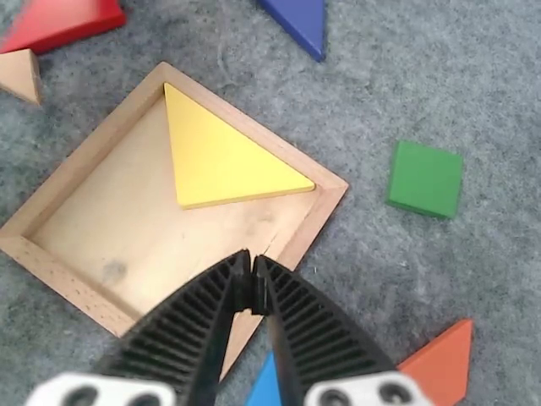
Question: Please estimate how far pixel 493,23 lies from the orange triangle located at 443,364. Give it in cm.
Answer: 21.4 centimetres

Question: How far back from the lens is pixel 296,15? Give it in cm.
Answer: 22.6 centimetres

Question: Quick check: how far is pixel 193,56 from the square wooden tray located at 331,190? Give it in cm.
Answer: 11.2 centimetres

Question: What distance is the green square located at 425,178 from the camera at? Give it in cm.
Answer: 20.2 centimetres

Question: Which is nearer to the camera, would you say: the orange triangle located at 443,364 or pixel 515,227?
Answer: the orange triangle located at 443,364

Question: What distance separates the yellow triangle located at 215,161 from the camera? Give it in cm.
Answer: 19.4 centimetres

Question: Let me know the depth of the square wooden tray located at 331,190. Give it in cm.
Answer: 19.5 centimetres

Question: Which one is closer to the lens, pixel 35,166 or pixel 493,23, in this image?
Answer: pixel 35,166

